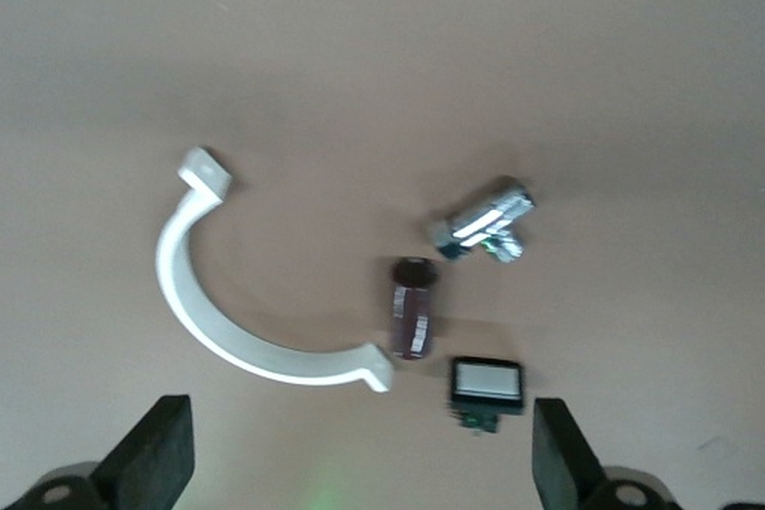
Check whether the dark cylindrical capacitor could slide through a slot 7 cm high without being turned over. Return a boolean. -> True
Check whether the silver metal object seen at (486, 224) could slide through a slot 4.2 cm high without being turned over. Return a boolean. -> True
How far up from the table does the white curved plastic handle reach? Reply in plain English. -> I'd say 2.1 cm.
